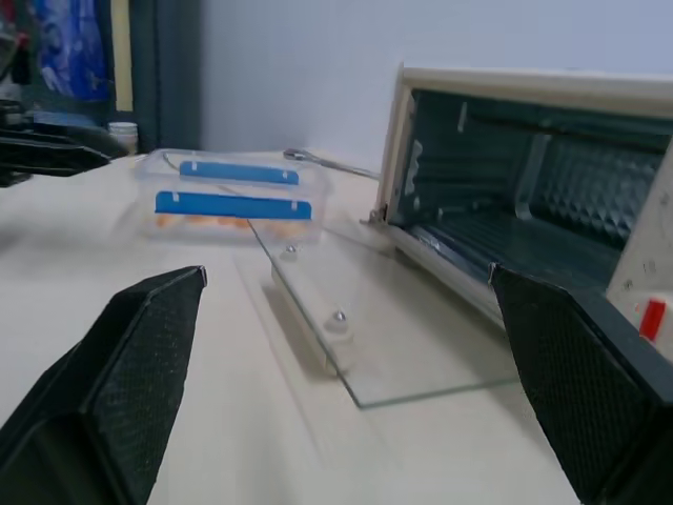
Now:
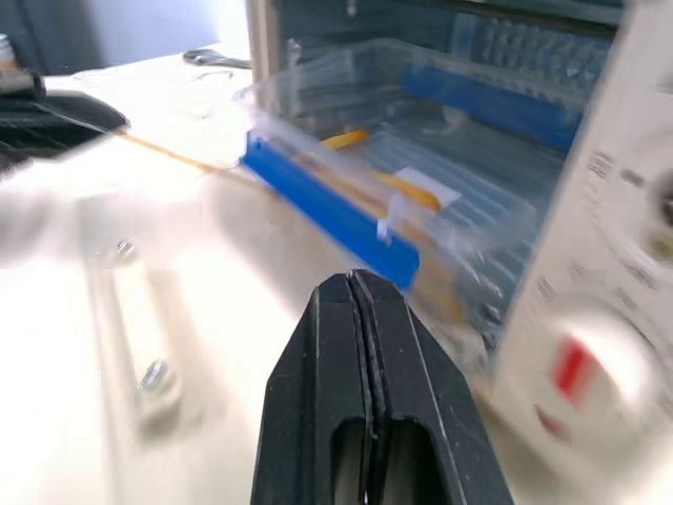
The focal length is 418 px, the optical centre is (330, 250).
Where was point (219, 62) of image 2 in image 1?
[314, 161]
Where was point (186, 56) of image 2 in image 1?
[286, 153]
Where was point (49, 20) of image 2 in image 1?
[176, 115]
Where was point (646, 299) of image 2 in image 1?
out of view
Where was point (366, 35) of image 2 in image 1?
[467, 146]
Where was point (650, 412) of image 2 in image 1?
out of view
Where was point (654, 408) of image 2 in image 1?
out of view
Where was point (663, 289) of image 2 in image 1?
out of view
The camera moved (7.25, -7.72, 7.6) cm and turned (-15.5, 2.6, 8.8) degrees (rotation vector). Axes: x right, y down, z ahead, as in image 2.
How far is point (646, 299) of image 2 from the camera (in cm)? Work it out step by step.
In image 1: out of view, so can't triangulate
Depth by eye ≈ 12.6 cm
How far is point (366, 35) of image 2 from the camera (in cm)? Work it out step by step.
In image 1: (467, 146)
Lens distortion: small
Without the rotation = (467, 146) rotated by (15.5, -2.6, -8.8) degrees = (433, -5)
Disparity in x = 433 - 366 = 67 px
Pixels from centre = 433 - 330 = 103 px
Depth = (focal length * move right - pixels from centre * move ahead) / disparity = (418 * 7.25 - 103 * 7.6) / 67 = (3030.5 - 782.8) / 67 = 2247.7 / 67 = 33.5 cm
